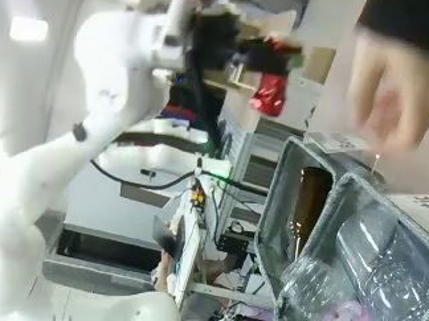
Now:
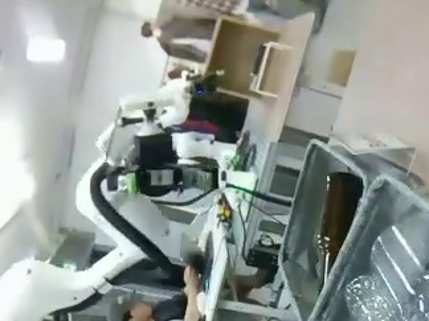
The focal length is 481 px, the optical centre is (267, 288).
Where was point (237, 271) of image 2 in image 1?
[207, 256]
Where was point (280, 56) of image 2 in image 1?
hidden
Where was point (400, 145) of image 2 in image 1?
[365, 147]
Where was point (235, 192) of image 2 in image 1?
[209, 179]
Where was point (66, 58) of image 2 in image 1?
[48, 39]
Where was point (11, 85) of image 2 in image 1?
out of view
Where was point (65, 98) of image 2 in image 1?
[45, 77]
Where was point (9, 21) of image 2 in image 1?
out of view
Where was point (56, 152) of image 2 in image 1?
[32, 131]
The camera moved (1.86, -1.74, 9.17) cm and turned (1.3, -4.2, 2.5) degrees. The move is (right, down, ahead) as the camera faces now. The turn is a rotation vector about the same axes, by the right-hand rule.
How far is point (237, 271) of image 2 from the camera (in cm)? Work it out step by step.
Same point in image 1: (207, 256)
Lens distortion: small
Without the rotation = (207, 256) rotated by (-1.3, 4.2, -2.5) degrees = (241, 269)
Parallax in x = 241 - 237 = 4 px, too small to triangulate
Depth ≈ 256.7 cm
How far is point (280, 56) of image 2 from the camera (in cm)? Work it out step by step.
Same point in image 1: hidden, so can't triangulate
Depth ≈ 214.1 cm
